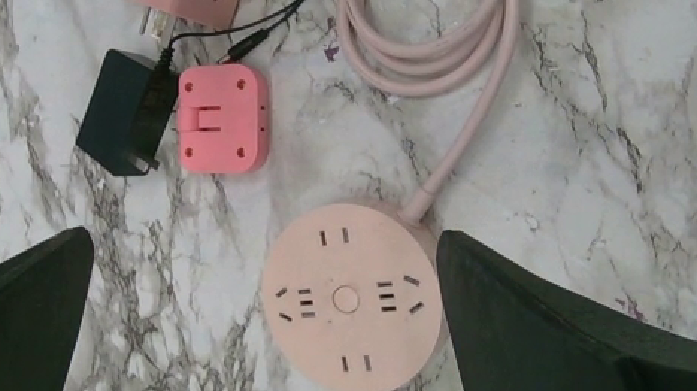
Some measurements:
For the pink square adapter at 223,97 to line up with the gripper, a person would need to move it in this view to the right.
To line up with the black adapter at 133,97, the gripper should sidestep left.
